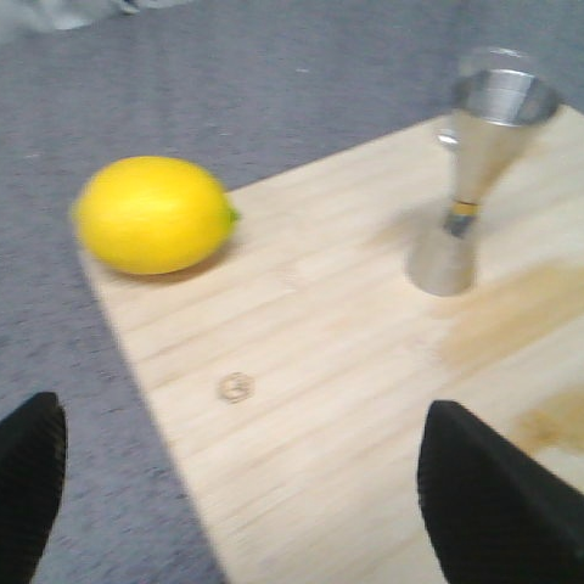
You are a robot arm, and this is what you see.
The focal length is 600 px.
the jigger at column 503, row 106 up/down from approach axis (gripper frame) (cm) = 4.3 up
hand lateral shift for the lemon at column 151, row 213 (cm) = 4.7 left
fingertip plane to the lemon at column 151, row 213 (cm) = 20.4
